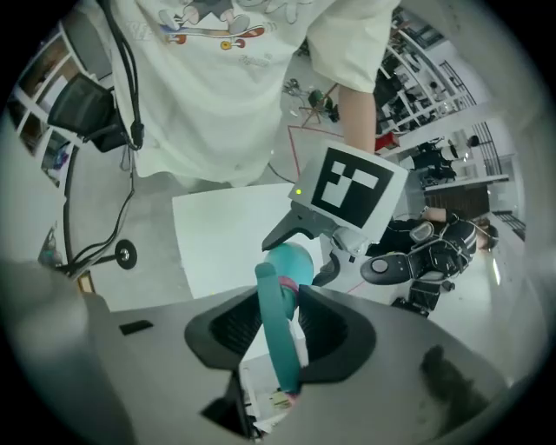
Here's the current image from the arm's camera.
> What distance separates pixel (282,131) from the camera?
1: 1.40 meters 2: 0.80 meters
1
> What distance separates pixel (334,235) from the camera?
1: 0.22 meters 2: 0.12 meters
2
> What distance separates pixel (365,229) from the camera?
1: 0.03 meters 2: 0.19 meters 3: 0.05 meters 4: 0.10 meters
4
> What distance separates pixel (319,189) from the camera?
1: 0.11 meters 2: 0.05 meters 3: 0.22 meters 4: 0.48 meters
1
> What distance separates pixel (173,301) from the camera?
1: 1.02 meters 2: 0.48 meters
1
